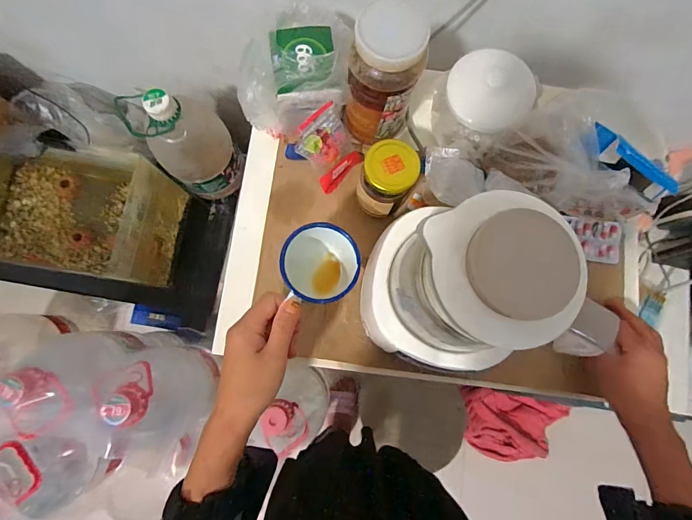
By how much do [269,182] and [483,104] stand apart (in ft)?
0.899

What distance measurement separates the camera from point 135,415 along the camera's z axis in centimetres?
59.3

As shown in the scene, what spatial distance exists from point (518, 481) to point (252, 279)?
1.190 metres

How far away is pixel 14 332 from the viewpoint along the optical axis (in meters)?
1.088

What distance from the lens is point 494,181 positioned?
40.5cm

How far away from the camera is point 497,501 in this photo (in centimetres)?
119.4

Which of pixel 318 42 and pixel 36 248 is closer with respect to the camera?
pixel 318 42

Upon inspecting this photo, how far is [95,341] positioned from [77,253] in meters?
0.227

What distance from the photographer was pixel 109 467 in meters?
0.769

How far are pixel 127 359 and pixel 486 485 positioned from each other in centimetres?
111.7

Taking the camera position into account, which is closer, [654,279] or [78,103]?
[78,103]

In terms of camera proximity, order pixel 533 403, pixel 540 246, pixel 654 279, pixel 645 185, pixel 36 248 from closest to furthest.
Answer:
1. pixel 540 246
2. pixel 645 185
3. pixel 36 248
4. pixel 654 279
5. pixel 533 403

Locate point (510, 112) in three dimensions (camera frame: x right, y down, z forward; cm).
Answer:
(18.1, -16.2, 41.3)

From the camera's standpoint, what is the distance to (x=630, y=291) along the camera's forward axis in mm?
491

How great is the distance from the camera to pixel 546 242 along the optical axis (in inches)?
9.89

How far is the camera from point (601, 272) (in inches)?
19.42

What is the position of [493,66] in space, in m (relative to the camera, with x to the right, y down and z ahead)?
(0.161, -0.210, 0.410)

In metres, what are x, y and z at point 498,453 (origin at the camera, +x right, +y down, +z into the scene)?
(0.486, 0.619, 1.207)

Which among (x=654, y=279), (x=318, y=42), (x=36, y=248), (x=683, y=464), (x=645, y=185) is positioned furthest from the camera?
(x=654, y=279)

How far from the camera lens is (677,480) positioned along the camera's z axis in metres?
0.348

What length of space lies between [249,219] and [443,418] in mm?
810

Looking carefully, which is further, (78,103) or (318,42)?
(78,103)

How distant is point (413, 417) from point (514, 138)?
0.828 metres
